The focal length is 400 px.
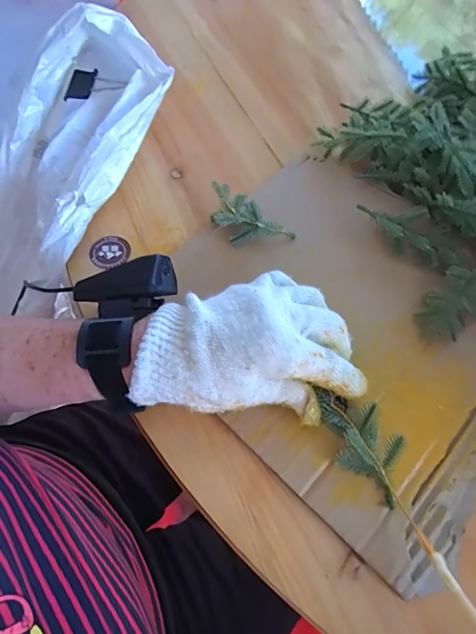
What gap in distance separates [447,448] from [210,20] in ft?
1.853

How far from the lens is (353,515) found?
24.6cm

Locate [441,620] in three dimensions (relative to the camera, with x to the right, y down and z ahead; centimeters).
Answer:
(11.8, 17.7, 23.0)

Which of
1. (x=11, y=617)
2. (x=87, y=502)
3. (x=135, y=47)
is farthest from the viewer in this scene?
(x=135, y=47)

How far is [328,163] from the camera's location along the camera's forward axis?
1.283 feet

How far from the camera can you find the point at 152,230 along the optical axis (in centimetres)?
35.2

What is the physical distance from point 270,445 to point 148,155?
0.298m

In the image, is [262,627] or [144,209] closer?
[144,209]

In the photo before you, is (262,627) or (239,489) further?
(262,627)

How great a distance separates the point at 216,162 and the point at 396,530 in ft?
1.158

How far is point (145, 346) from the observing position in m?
0.229

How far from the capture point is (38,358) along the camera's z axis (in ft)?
0.825

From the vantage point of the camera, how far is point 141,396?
0.236 metres

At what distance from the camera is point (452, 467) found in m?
0.261

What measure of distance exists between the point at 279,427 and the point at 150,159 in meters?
0.286

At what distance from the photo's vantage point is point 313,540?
0.247 metres

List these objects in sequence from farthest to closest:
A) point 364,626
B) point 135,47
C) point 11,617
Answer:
point 135,47
point 364,626
point 11,617

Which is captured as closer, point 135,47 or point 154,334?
point 154,334

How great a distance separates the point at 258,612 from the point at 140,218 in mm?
413

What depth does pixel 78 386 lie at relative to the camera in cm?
24.7

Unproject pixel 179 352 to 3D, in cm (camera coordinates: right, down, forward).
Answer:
(-3.4, 2.0, 22.8)

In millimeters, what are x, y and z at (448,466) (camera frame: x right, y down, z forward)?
(139, 99, 261)

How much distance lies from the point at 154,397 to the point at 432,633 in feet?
0.691
